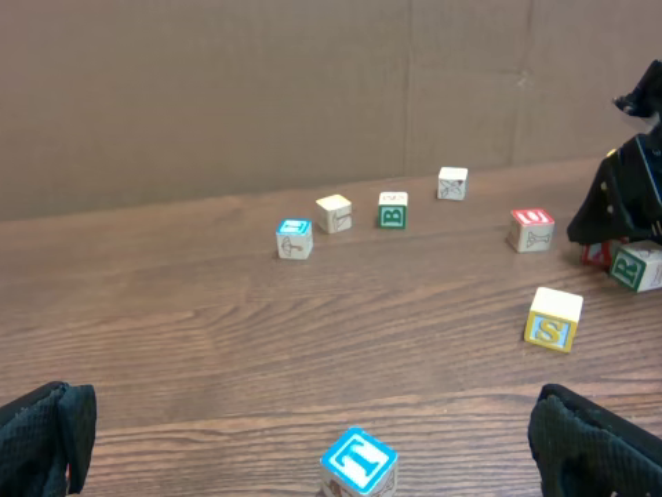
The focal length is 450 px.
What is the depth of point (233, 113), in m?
0.594
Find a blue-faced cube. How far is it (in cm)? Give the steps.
Location: (357, 461)
Edge pixels: (322, 461), (396, 461)
Apparent size = 396 - 322 = 74 px
Physical size: about 3.8 cm
Distance = focal length * physical size / apparent size = 450 * 3.8 / 74 = 23.1 cm
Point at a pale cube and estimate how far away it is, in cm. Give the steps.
Location: (334, 206)
Edge pixels: (333, 195), (335, 232)
Apparent size = sqrt((335 - 333)^2 + (232 - 195)^2) = 37 px
Physical size: about 4.2 cm
Distance = focal length * physical size / apparent size = 450 * 4.2 / 37 = 51.1 cm
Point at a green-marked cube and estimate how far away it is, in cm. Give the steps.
Location: (392, 199)
Edge pixels: (393, 192), (393, 228)
Apparent size = 228 - 192 = 36 px
Physical size: about 4.0 cm
Distance = focal length * physical size / apparent size = 450 * 4.0 / 36 = 50.0 cm
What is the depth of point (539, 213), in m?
0.429
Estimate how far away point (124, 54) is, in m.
0.561
